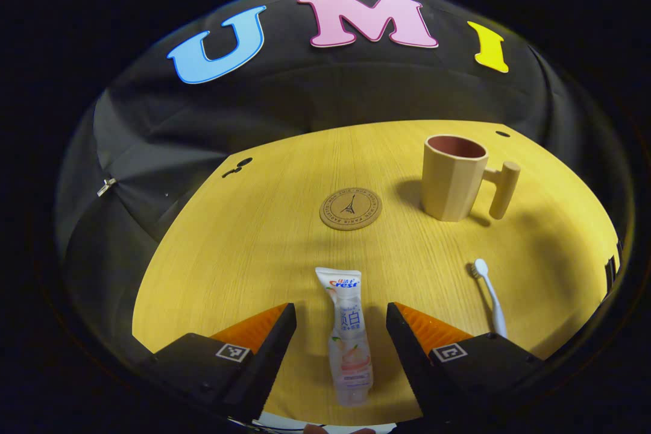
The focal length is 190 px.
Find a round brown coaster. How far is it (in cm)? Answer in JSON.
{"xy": [351, 208], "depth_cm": 27.0}
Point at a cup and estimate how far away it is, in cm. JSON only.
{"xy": [456, 169], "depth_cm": 16.3}
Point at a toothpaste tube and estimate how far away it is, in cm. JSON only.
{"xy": [340, 282], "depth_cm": 17.2}
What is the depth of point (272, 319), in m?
0.116
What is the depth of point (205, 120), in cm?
42.0
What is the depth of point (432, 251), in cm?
20.1
